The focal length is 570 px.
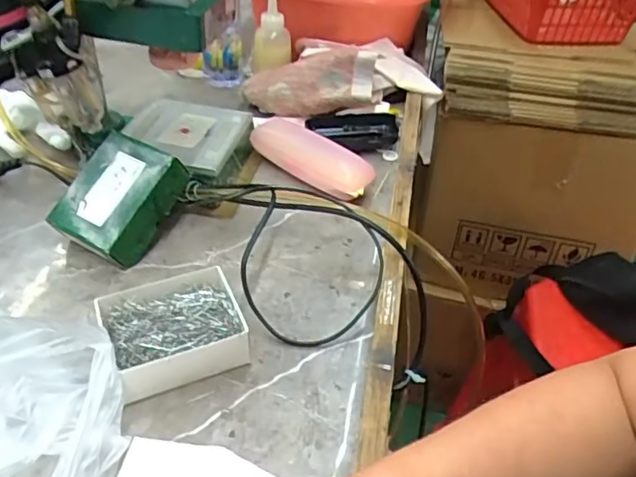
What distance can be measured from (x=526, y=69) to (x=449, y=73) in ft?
0.32

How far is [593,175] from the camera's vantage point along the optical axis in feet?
2.49

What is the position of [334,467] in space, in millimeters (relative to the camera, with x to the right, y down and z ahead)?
(11, 156, 392)

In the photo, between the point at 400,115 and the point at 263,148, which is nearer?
the point at 263,148

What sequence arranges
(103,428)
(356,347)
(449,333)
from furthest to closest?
(449,333) > (356,347) > (103,428)

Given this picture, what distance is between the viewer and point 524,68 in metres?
0.72

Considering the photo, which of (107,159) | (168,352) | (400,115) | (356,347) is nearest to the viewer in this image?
(168,352)

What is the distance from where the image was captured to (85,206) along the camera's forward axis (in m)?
0.51

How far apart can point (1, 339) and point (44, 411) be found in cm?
7.0

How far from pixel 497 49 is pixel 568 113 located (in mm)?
121

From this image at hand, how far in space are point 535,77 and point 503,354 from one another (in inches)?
16.18

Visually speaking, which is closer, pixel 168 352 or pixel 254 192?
pixel 168 352

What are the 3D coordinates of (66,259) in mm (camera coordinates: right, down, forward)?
(-232, 19, 530)

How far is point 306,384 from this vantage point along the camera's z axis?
1.444 ft

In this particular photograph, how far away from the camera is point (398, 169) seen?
2.023ft

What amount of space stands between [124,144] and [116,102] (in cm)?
26.0

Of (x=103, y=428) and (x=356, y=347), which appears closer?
(x=103, y=428)

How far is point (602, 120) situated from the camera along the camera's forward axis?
28.06 inches

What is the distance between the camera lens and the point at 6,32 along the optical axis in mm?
511

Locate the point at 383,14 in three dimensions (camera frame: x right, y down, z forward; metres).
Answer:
(0.083, -0.283, 0.727)

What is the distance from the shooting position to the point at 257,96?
0.72 meters

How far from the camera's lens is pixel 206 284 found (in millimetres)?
477

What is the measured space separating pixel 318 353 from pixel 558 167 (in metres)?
0.48
